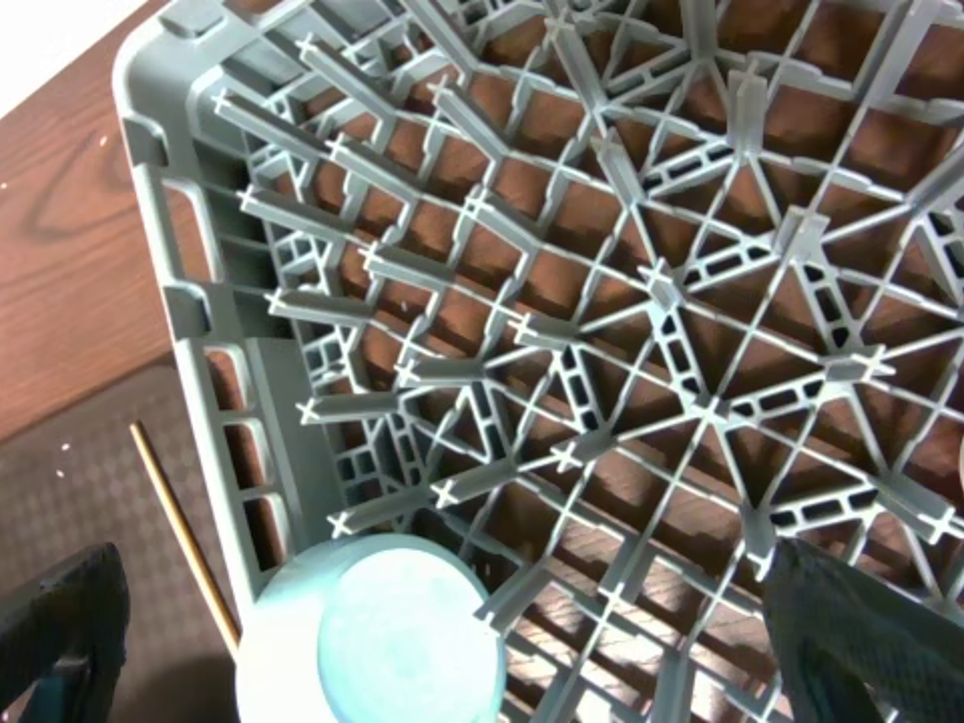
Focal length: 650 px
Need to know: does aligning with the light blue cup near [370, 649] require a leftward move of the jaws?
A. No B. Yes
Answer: B
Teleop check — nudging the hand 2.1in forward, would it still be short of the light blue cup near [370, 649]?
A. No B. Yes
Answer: B
